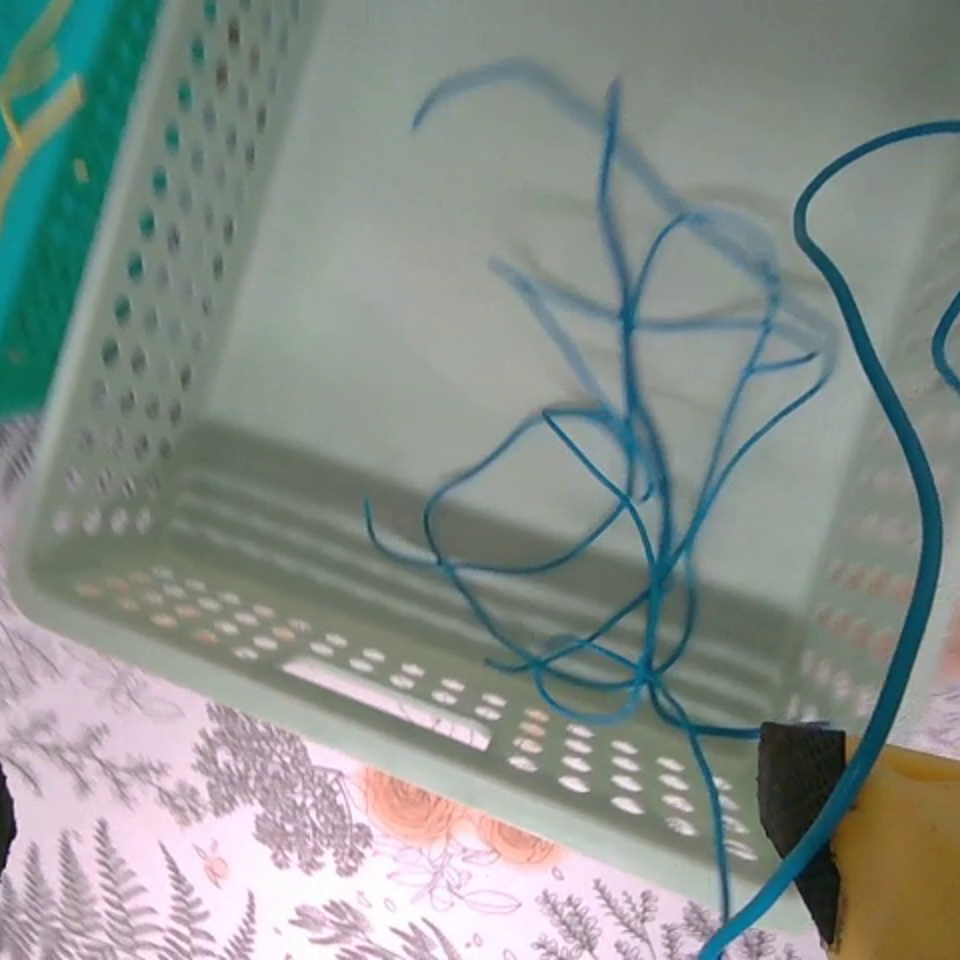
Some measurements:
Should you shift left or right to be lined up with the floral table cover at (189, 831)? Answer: left
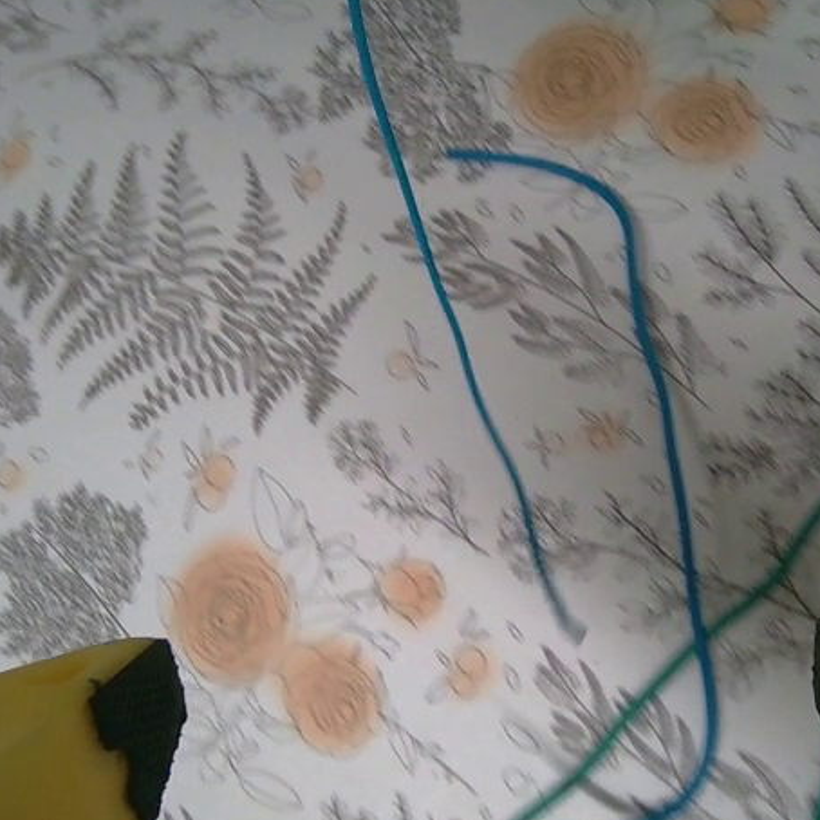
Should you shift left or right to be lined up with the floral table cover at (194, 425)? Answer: left
